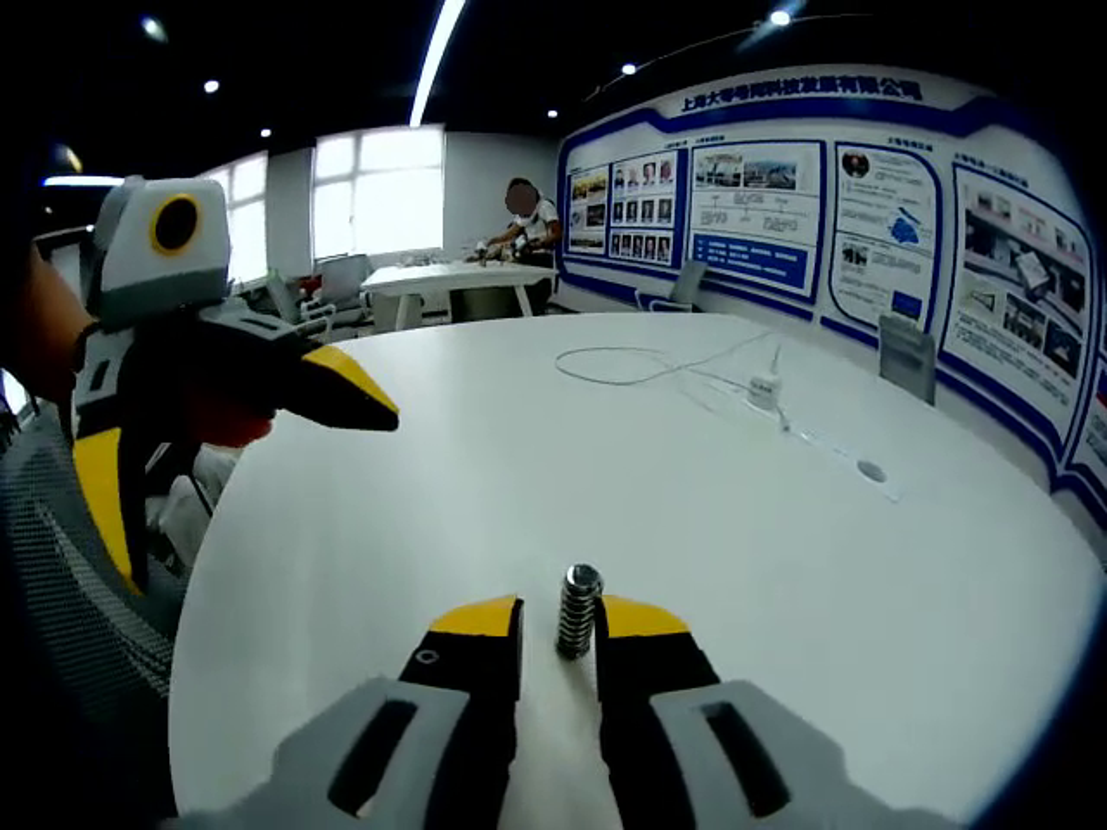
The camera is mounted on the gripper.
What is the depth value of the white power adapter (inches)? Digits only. 15.1
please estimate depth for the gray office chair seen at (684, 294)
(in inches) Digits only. 94.8
